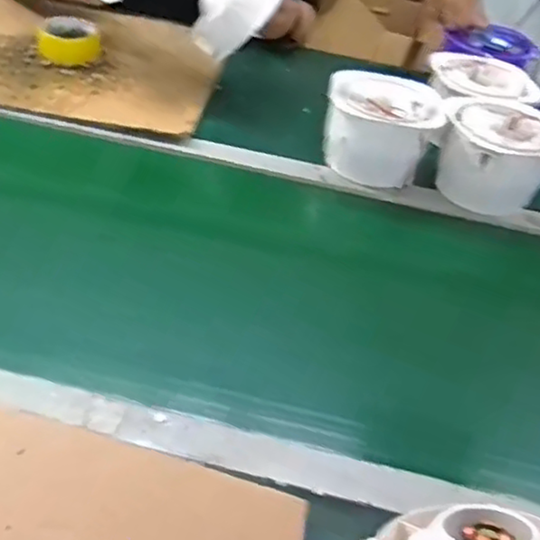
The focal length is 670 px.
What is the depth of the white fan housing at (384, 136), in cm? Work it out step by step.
Opposite edges: (324, 122), (446, 122)
True span ~ 16.1 cm
Apparent span = 446 - 324 = 122 px
Depth = focal length * true span / apparent span = 670 * 16.1 / 122 = 88.4 cm
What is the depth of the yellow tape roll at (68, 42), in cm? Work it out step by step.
Opposite edges: (36, 41), (101, 41)
True span ~ 10.2 cm
Apparent span = 101 - 36 = 65 px
Depth = focal length * true span / apparent span = 670 * 10.2 / 65 = 105.1 cm
